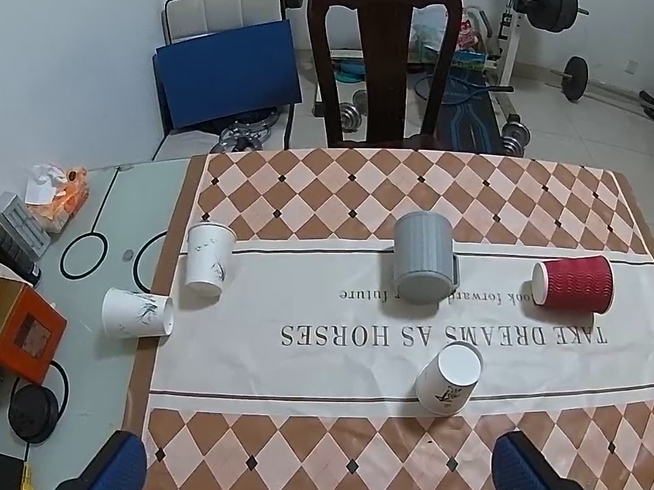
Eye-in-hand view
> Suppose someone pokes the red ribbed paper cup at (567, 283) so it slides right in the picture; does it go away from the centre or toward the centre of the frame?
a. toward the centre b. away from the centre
b
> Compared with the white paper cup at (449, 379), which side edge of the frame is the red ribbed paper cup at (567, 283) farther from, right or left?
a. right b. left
b
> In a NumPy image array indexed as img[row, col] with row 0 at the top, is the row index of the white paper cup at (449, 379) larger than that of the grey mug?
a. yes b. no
a
